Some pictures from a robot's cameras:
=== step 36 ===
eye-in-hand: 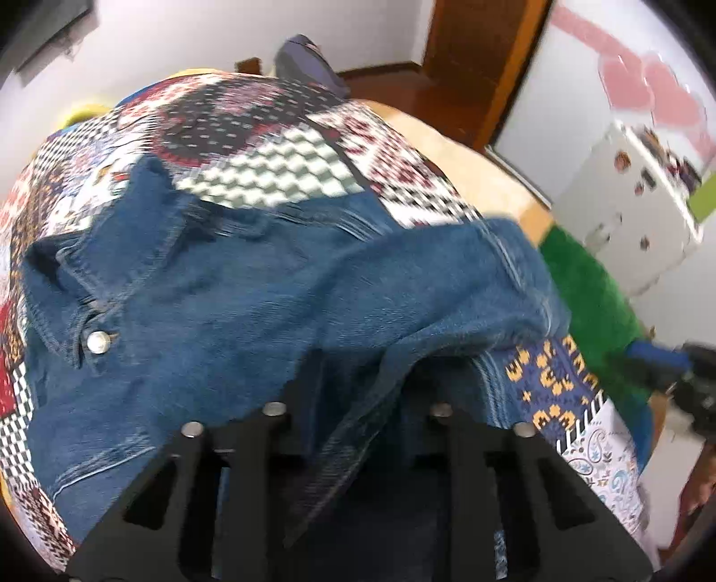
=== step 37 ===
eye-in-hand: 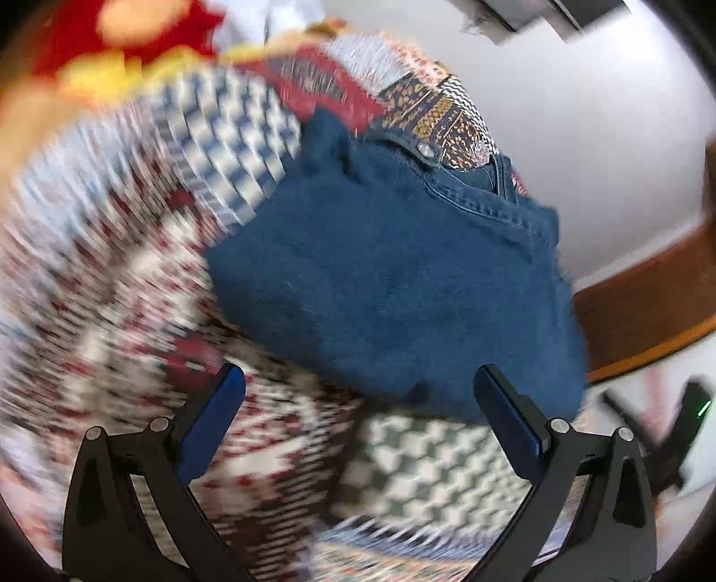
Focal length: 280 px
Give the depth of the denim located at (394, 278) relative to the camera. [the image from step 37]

About 162 millimetres from the camera.

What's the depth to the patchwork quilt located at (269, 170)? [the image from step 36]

221 millimetres, roughly.

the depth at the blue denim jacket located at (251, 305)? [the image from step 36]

Roughly 139 millimetres.

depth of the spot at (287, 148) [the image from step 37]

Maybe 186 millimetres.

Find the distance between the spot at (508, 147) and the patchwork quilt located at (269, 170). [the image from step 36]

approx 1104 millimetres

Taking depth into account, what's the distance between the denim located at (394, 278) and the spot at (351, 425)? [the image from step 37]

Best guess: 94 millimetres.

